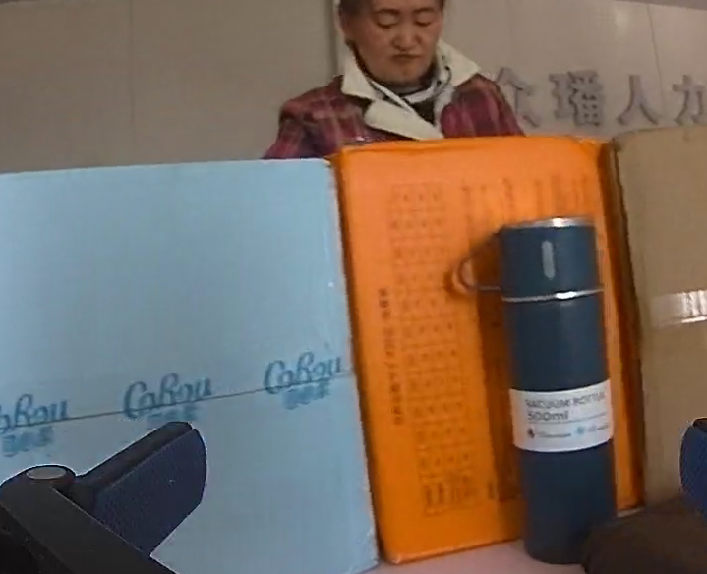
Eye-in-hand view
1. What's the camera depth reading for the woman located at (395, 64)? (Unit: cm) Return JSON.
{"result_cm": 115.2}
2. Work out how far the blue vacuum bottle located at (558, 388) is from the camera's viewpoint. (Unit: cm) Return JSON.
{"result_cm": 44.3}
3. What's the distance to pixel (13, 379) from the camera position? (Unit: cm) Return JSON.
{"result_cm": 38.4}
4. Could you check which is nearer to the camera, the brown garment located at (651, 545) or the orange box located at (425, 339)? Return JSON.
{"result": "brown garment"}
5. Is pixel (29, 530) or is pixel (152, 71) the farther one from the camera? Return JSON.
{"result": "pixel (152, 71)"}
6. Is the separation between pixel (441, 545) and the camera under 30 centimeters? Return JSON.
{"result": false}
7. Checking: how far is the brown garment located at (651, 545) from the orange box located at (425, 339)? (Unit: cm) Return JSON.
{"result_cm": 20.6}
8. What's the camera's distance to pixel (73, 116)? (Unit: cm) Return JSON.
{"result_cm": 388.8}
